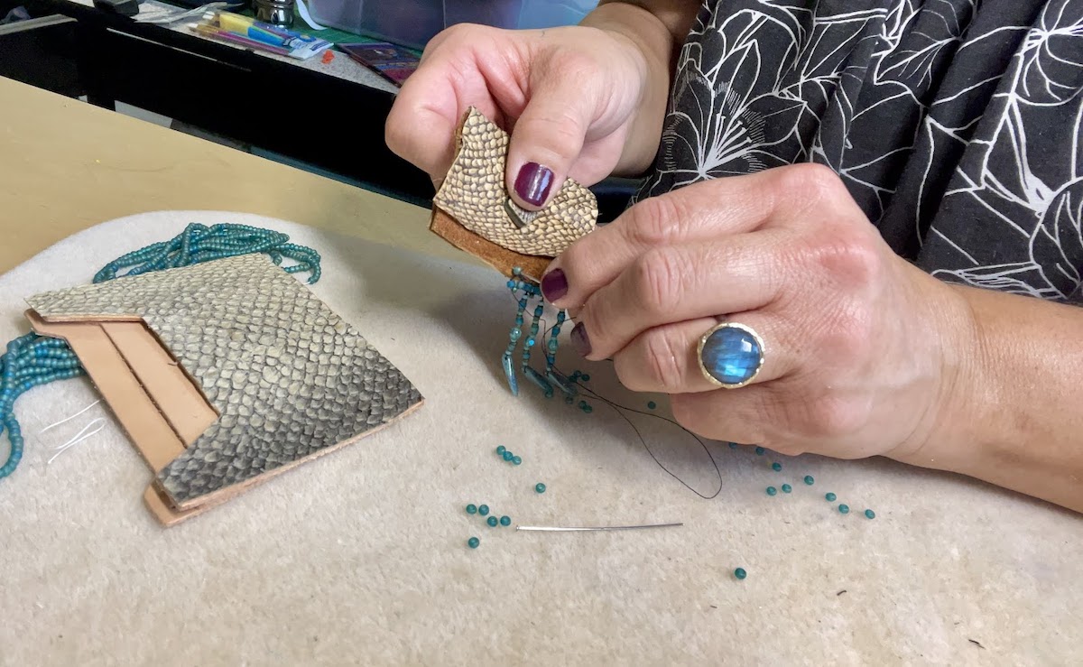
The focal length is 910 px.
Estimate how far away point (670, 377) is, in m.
0.248
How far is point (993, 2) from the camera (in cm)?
30.6
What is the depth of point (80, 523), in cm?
23.6
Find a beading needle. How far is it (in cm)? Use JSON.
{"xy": [600, 527], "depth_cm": 25.7}
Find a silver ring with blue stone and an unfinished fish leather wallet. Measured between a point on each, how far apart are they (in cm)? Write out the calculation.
Silver ring with blue stone: pixel (730, 354), depth ≈ 23.3 cm
Unfinished fish leather wallet: pixel (222, 375), depth ≈ 26.4 cm
Gap across the image ≈ 14.2 cm
Depth gap = 26.4 - 23.3 = 3.1 cm
Straight-line distance = √(gap across the image² + depth gap²) = √(14.2² + 3.1²) = 14.5 cm
